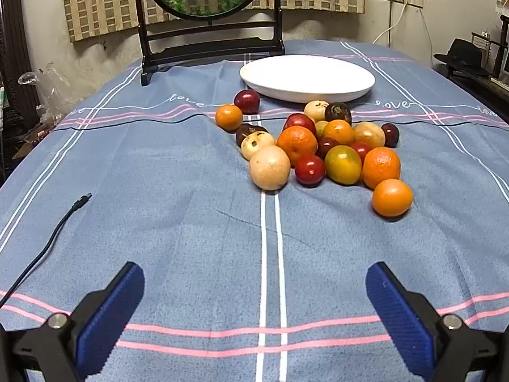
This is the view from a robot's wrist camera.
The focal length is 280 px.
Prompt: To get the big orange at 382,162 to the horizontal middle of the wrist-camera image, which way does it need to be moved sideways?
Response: Left.

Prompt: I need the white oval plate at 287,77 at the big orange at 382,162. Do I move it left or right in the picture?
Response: Right.

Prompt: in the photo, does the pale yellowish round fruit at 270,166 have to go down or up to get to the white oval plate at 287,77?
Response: Up.

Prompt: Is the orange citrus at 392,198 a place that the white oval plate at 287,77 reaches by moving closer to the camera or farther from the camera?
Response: Closer.

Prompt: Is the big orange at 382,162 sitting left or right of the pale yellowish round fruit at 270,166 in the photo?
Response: Right.

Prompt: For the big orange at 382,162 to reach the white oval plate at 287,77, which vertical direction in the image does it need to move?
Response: Up.

